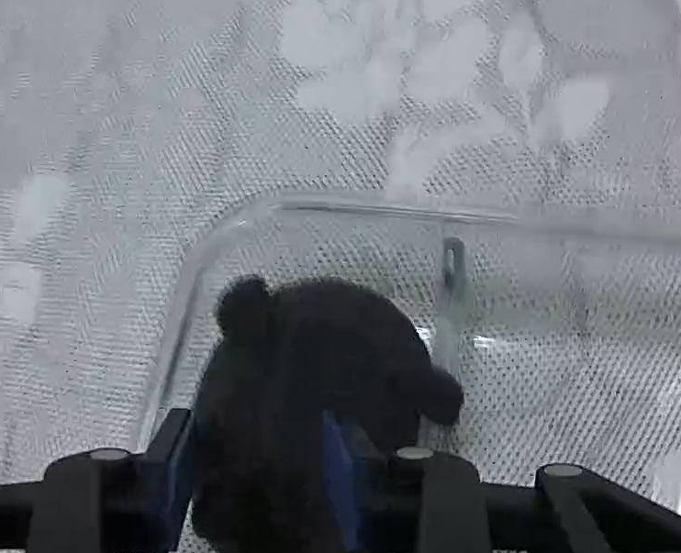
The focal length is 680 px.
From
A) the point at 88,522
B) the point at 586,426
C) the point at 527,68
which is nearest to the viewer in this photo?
the point at 88,522

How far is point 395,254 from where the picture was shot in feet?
0.832

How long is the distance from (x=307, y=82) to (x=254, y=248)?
8.3cm

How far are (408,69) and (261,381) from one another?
0.581 feet

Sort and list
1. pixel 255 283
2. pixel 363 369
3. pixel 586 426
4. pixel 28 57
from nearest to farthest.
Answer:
pixel 363 369 → pixel 255 283 → pixel 586 426 → pixel 28 57

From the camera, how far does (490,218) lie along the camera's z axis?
253 millimetres

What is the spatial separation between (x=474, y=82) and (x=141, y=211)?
15.1 cm

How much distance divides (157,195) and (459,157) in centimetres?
12.6

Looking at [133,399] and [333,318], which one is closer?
[333,318]

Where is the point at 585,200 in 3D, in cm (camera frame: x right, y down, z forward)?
(9.4, -2.8, 24.9)

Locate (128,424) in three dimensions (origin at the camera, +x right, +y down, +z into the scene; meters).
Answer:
(-0.077, 0.055, 0.240)

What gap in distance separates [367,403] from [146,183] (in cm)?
17.0

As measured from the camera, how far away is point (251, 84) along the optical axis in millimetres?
297

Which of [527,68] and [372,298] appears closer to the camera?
[372,298]

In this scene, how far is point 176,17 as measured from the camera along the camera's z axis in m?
0.325

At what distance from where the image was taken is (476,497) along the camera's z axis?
0.087m

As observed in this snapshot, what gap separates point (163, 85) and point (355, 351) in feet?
0.640

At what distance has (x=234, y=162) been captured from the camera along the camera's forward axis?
0.920 ft

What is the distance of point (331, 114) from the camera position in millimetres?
284

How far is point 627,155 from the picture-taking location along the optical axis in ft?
0.831

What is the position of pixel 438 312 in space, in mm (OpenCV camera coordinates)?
(35, 13, 242)

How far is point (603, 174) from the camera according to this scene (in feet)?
0.827

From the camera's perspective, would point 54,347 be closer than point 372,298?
No
